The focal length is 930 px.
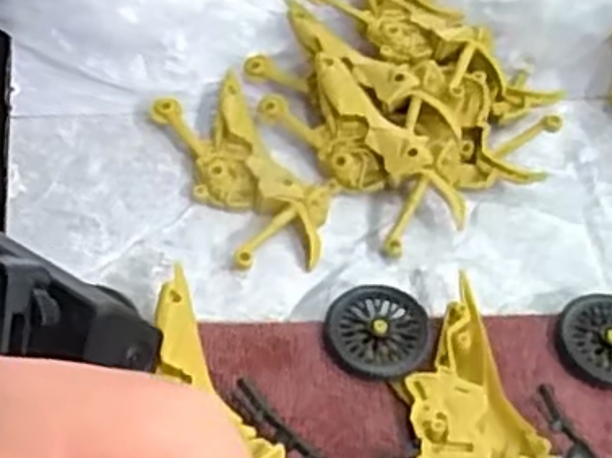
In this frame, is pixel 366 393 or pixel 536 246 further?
pixel 536 246

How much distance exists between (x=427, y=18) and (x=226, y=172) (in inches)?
5.05

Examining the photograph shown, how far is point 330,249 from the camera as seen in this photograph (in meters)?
0.39

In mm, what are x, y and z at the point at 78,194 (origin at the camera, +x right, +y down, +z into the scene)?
(-95, -14, 382)

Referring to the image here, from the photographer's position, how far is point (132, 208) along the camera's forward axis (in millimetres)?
383

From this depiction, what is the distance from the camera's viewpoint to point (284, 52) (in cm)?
43.5

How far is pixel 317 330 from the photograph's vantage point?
0.36 m

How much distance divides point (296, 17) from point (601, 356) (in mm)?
200

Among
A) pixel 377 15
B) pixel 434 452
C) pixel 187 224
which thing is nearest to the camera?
pixel 434 452

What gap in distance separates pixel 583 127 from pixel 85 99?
0.765ft

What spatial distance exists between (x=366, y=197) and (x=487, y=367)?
0.294 feet

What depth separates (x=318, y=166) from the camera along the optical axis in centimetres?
40.7

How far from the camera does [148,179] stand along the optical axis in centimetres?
39.2

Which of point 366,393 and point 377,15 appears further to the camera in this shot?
point 377,15

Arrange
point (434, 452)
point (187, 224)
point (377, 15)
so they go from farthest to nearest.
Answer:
point (377, 15)
point (187, 224)
point (434, 452)

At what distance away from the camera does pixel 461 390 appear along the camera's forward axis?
1.139 feet

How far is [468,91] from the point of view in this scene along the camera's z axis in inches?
16.59

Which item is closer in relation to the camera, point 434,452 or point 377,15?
point 434,452

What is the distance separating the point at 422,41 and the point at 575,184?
9.3 cm

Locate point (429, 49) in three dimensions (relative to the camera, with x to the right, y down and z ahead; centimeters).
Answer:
(5.7, -8.3, 43.2)

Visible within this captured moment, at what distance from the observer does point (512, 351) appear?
1.212ft

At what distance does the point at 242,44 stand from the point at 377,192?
9.8cm

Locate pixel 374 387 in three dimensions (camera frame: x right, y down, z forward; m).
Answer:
(0.024, 0.056, 0.347)
